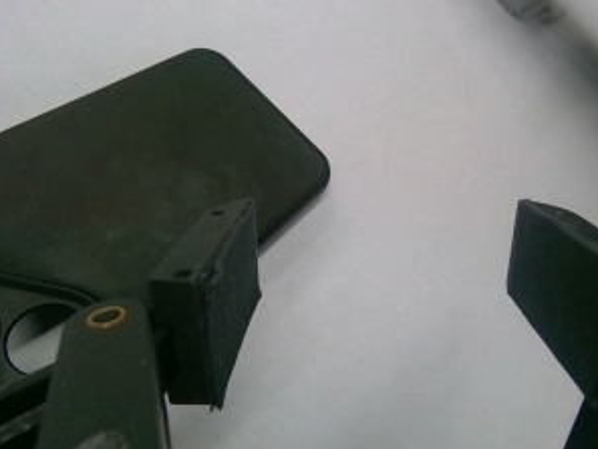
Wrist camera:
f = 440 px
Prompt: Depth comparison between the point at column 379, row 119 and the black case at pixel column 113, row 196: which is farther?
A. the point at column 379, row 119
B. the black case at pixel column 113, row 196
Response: A. the point at column 379, row 119

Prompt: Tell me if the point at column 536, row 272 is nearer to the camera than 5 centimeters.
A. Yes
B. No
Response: B. No

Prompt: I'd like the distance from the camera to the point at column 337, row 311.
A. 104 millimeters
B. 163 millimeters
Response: B. 163 millimeters

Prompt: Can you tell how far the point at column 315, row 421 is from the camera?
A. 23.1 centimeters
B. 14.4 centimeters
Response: B. 14.4 centimeters

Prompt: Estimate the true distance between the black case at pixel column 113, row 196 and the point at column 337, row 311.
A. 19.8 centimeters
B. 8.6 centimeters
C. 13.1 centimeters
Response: B. 8.6 centimeters

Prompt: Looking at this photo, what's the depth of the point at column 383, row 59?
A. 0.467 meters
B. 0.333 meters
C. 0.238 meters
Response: C. 0.238 meters

